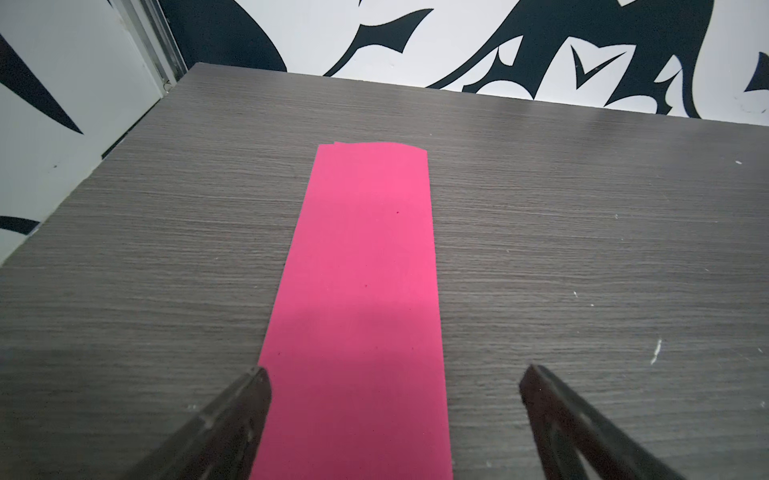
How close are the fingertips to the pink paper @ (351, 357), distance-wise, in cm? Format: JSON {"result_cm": 6.4}
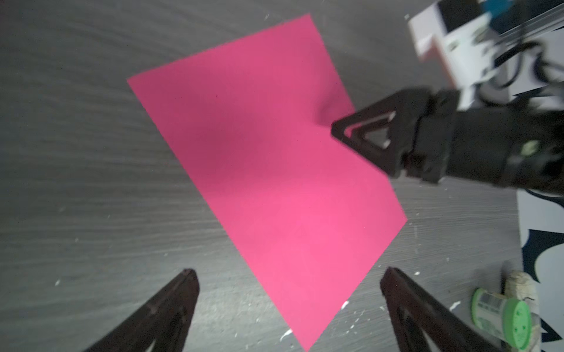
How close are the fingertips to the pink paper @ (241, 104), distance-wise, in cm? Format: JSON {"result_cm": 16.0}
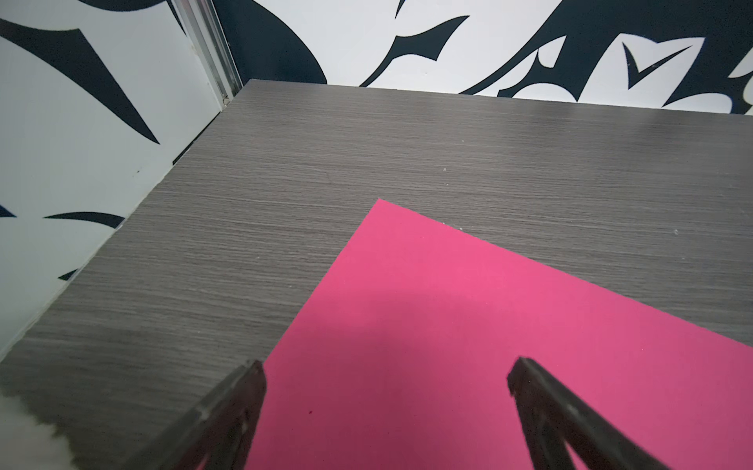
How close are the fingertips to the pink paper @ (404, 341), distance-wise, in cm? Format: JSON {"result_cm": 6.9}
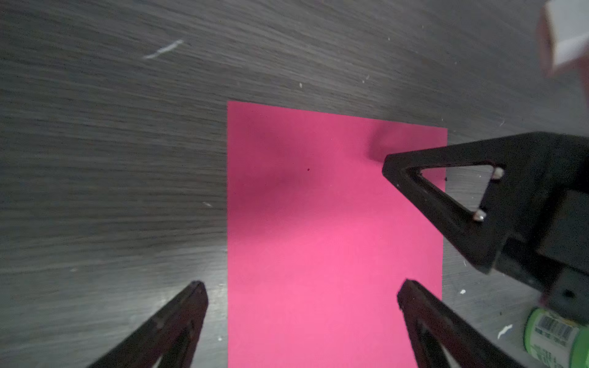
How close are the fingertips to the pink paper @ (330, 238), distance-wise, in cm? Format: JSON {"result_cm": 7.0}
